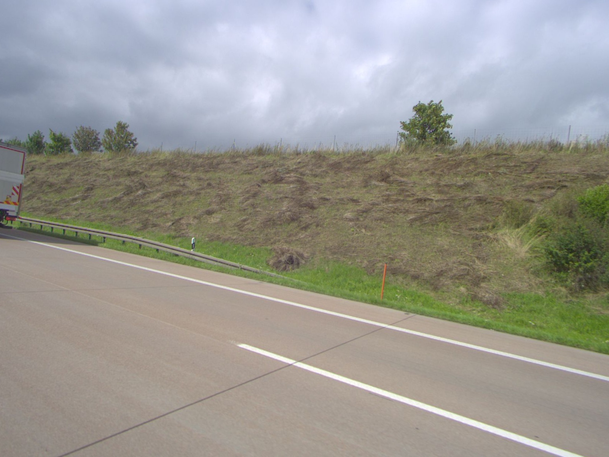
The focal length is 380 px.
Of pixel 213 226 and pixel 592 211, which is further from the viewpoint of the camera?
pixel 213 226

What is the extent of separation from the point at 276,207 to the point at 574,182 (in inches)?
626

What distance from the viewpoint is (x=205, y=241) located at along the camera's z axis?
21.3m

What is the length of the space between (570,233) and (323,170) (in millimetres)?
16530

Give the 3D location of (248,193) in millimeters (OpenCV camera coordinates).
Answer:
(-3973, -2391, 26346)

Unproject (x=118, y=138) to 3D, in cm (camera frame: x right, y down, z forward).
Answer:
(-2511, -1162, 4980)

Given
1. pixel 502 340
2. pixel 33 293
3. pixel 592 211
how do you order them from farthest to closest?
pixel 592 211
pixel 502 340
pixel 33 293

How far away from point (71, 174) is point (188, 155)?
46.9 ft

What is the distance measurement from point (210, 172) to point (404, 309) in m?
25.0

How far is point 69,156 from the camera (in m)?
49.2

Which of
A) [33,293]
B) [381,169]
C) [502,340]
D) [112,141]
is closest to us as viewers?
[33,293]

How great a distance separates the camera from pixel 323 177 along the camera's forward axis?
26.5 metres

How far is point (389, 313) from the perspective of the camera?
9.89 meters

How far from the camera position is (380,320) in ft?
28.0

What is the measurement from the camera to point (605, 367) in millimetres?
7100

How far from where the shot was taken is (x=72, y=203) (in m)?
32.0

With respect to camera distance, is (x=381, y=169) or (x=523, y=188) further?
(x=381, y=169)

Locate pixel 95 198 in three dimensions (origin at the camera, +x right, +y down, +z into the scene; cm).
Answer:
(-1810, -253, 3183)

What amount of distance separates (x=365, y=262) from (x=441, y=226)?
441cm

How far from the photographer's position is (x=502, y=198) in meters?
19.2

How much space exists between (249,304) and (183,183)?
2471 centimetres

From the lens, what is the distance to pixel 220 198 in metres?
26.3

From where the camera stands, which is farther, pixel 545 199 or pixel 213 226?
pixel 213 226
